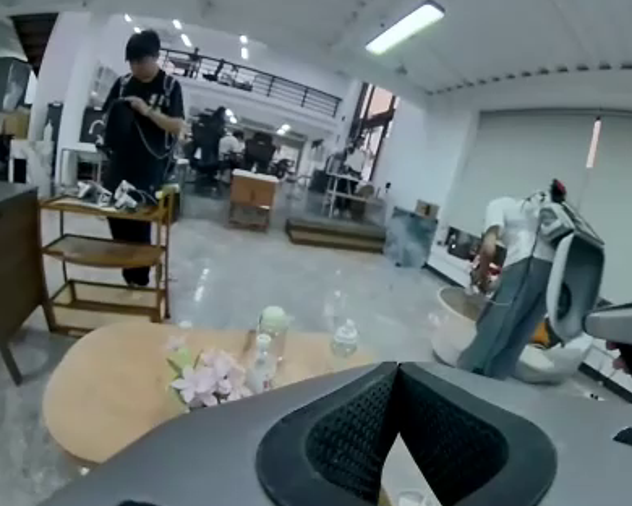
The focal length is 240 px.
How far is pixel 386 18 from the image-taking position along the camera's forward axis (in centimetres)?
185.2

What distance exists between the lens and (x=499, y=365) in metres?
0.994

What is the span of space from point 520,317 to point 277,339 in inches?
41.75

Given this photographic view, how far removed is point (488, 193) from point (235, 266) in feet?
9.758

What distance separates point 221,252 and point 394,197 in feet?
9.756

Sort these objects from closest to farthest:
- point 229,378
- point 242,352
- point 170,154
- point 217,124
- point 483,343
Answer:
point 229,378 < point 242,352 < point 483,343 < point 170,154 < point 217,124

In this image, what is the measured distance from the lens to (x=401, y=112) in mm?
4104

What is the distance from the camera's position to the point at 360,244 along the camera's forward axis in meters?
3.590

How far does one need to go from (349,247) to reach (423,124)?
7.985 ft

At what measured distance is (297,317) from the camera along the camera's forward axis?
1.768m

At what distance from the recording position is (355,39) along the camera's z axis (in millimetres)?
2431

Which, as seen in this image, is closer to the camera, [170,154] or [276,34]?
[170,154]

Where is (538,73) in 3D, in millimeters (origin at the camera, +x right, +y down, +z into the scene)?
(2255, -1992, 1517)

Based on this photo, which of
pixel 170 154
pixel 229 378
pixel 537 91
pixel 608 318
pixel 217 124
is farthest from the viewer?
pixel 217 124

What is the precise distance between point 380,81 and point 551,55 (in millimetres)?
2394

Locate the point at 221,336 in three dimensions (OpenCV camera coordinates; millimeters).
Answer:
(-325, 276, 826)

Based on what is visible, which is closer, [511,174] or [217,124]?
[511,174]

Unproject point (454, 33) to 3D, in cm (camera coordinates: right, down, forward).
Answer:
(122.0, -223.4, 163.9)

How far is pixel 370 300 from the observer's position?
2156 mm

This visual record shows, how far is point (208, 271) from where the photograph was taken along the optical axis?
2145 millimetres

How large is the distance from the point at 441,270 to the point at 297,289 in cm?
204.9

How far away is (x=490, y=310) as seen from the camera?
3.131ft

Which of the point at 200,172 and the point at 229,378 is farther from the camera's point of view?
the point at 200,172
